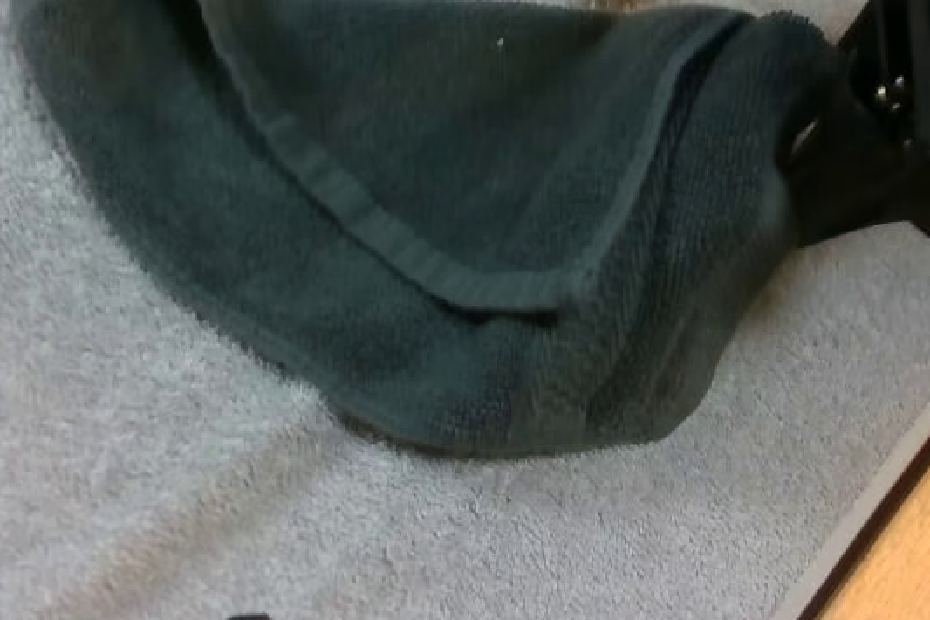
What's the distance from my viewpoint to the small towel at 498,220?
33.4 centimetres
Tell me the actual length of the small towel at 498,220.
20.9 centimetres
